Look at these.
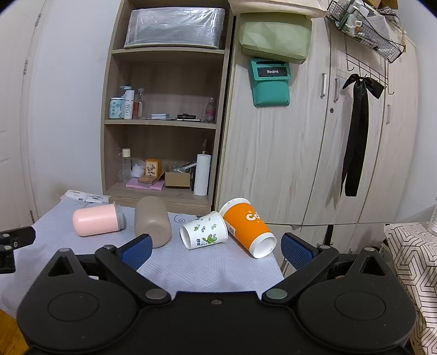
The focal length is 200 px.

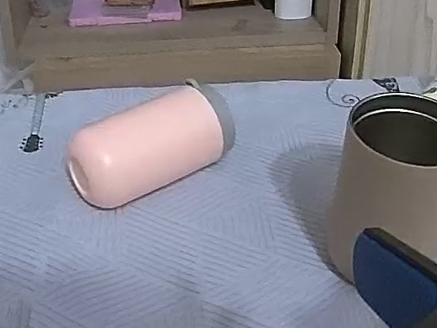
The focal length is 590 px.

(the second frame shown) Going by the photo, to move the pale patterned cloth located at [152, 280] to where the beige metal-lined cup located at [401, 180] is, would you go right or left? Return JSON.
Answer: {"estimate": "right"}
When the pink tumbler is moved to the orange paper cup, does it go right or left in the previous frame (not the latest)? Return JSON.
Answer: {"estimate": "right"}
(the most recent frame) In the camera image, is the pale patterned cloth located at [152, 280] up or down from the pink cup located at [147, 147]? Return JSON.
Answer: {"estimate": "down"}
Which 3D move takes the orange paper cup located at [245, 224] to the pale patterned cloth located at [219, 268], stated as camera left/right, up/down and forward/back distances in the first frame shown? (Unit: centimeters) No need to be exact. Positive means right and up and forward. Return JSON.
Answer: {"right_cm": -6, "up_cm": -8, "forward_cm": -6}
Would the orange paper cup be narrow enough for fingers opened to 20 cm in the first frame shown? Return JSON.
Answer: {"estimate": true}
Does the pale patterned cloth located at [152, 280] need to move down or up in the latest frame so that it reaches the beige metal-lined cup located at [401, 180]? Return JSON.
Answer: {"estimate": "up"}
